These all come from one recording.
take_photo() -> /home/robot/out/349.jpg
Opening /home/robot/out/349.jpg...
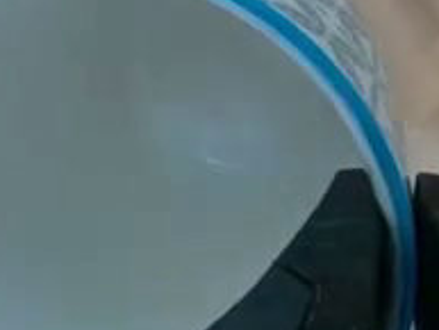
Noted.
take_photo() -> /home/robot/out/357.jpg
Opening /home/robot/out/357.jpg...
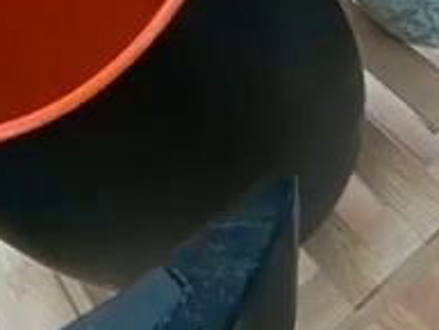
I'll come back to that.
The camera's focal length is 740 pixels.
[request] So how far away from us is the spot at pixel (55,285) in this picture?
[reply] 25.9 centimetres
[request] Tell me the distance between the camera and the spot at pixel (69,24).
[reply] 21.0 centimetres
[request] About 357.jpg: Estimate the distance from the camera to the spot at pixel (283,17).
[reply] 15.0 centimetres
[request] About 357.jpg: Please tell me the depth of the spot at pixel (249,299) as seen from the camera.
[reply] 7.2 centimetres
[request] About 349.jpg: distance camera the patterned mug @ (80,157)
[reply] 14.4 centimetres
